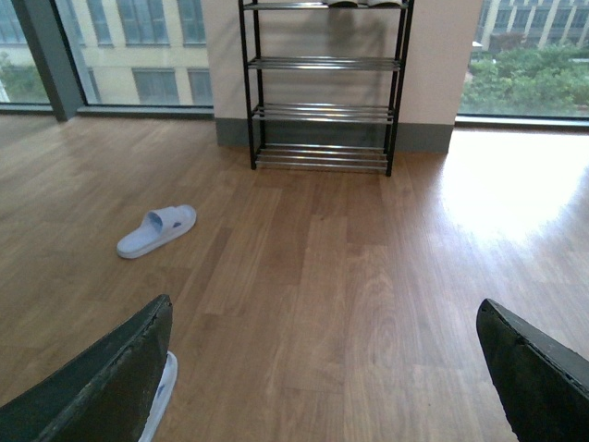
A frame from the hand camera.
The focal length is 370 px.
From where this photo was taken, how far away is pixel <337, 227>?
It's roughly 103.6 centimetres from the lens.
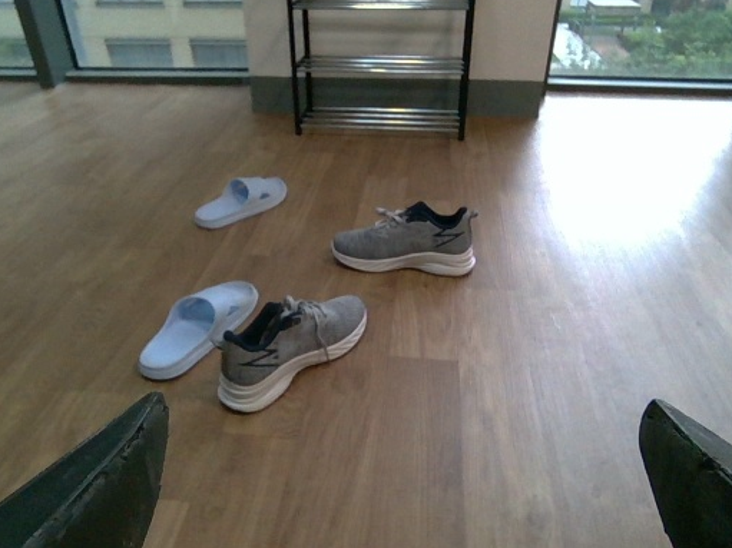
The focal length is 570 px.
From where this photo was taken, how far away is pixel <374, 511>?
It's roughly 65.5 centimetres from the lens.
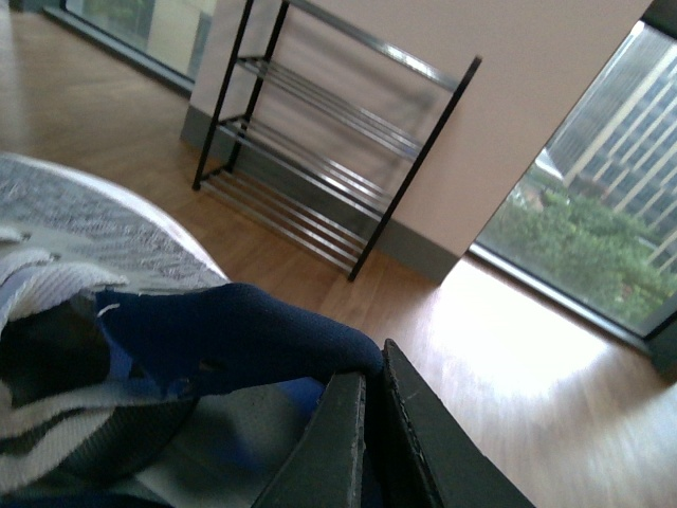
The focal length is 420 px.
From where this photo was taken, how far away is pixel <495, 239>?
It's roughly 161.8 centimetres from the lens.
